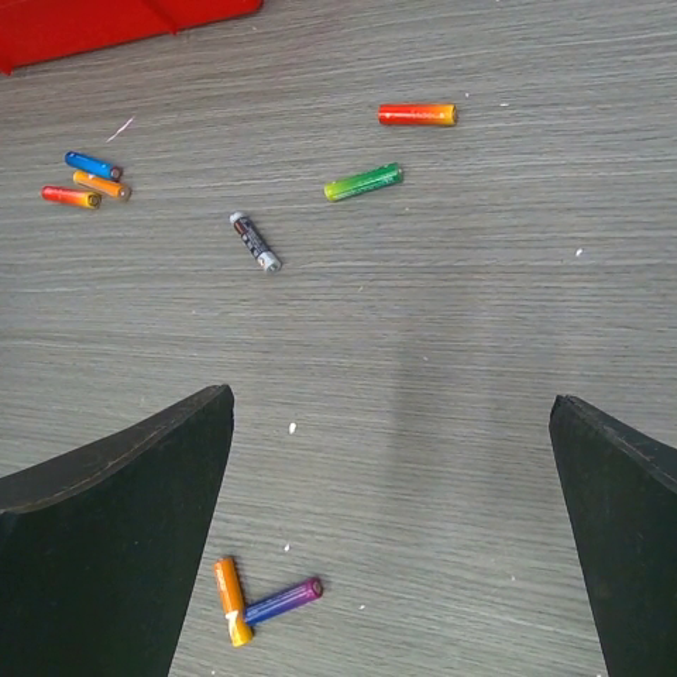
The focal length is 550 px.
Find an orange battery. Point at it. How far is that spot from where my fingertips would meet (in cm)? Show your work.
Where the fingertips would meet: pixel (389, 405), depth ≈ 14.9 cm
Orange battery: pixel (226, 577), depth ≈ 28.7 cm
Forward = object depth - fingertip depth = 28.7 - 14.9 = 13.8 cm
Right of the fingertips ≈ -8.8 cm
Down from the fingertips ≈ 10.7 cm
Total distance = √(forward² + right² + down²) = √(13.8² + (-8.8)² + 10.7²) = 19.6 cm
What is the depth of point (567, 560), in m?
0.25
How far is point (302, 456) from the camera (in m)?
0.29
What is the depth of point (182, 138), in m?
0.35
